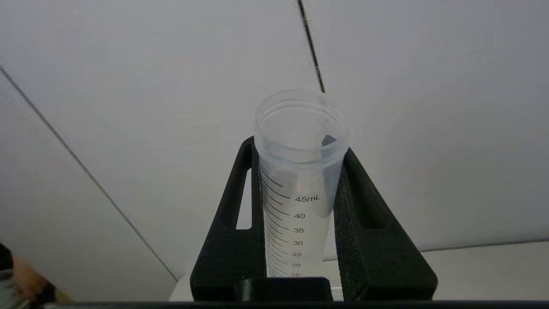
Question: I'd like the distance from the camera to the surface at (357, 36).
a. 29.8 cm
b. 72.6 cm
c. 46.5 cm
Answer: a

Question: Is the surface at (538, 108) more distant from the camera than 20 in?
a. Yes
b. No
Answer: b

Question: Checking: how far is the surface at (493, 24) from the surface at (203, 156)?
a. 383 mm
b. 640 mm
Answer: a

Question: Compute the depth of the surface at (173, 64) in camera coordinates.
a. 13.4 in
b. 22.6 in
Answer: a

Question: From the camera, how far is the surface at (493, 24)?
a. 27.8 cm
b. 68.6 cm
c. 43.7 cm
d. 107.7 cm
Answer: a

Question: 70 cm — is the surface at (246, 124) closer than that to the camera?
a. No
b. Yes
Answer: b

